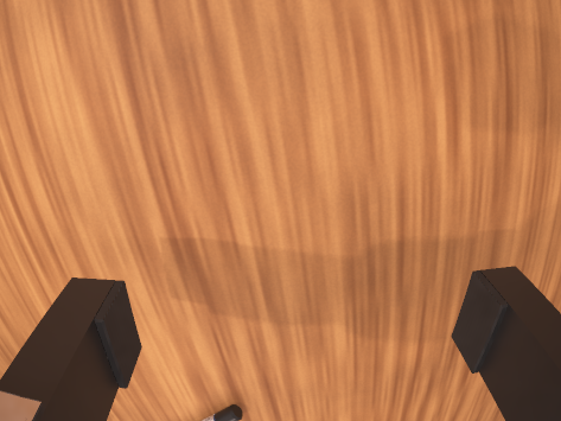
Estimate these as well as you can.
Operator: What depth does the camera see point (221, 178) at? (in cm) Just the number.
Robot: 10.3
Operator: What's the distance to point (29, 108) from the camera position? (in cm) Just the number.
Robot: 9.1
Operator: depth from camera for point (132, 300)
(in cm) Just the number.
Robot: 12.2
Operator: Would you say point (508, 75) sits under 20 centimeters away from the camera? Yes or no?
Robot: Yes.
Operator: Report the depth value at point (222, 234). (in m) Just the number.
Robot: 0.111
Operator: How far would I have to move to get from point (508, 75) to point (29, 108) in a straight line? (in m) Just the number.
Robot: 0.147
